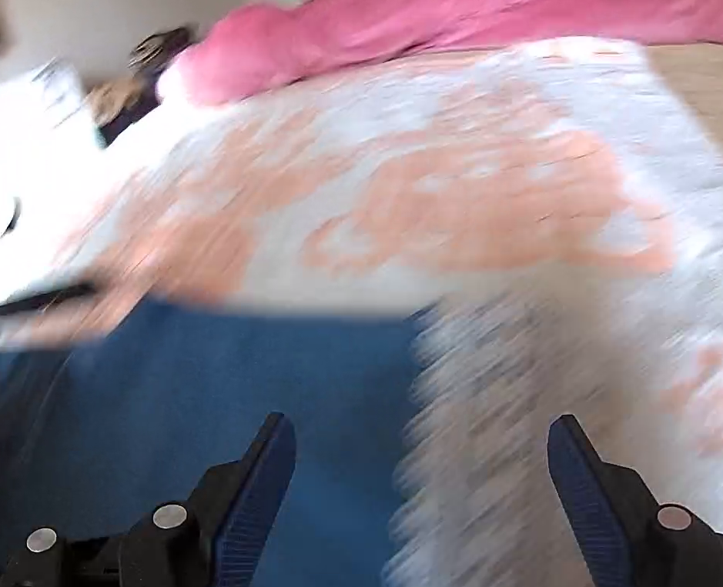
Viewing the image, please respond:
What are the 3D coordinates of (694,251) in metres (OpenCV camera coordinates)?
(0.188, -0.026, 0.219)

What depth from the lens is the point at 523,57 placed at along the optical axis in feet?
1.83

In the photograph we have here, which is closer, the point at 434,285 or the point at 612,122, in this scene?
the point at 434,285

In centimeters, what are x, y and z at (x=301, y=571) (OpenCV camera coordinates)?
(-2.7, 10.8, 16.1)

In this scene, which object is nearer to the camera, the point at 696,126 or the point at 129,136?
the point at 696,126

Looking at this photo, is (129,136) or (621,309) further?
(129,136)

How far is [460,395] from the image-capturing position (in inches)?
8.07

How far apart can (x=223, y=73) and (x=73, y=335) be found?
0.71m

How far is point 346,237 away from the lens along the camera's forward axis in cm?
34.6

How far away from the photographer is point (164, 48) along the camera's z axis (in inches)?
84.19

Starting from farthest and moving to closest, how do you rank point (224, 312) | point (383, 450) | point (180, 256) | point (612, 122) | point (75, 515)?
point (180, 256)
point (612, 122)
point (224, 312)
point (75, 515)
point (383, 450)

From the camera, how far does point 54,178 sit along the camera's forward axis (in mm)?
1487

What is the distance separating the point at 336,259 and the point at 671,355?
0.22 m

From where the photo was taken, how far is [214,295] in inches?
13.63

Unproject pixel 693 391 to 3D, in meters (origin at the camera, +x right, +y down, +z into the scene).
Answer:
(0.138, 0.041, 0.160)

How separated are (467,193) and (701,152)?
0.19 m

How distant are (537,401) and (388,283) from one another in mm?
125

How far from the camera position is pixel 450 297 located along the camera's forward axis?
25.9cm

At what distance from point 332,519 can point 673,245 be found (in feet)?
0.77

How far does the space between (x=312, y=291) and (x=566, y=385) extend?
0.17 m

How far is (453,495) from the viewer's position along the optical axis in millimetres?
168

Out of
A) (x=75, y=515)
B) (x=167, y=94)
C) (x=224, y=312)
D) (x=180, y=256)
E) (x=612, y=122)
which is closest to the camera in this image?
(x=75, y=515)

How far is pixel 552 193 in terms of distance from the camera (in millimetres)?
303
